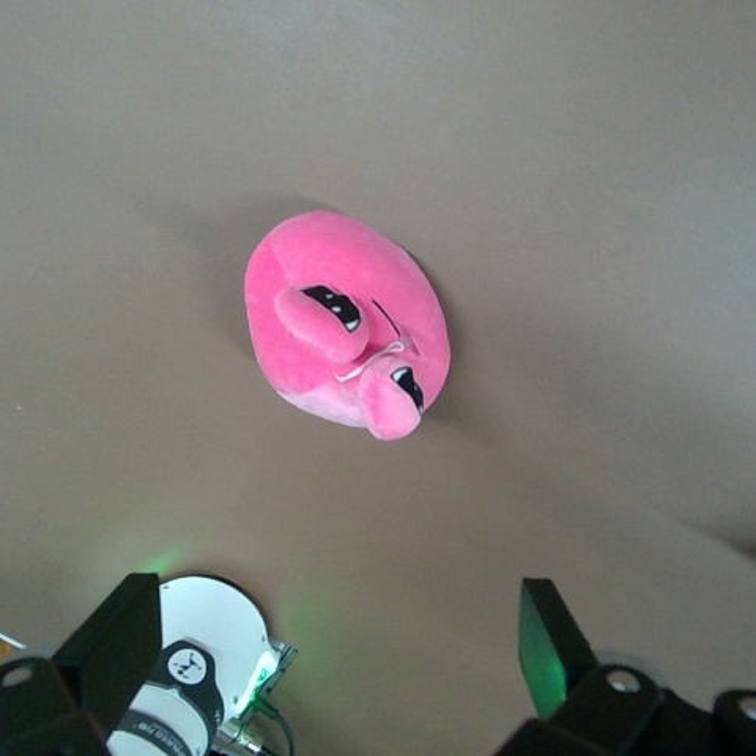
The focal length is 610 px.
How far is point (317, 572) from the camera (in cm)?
64.5
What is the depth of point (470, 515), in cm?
60.0
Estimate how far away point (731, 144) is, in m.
0.463
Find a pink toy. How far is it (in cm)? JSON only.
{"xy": [345, 311], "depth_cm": 38.5}
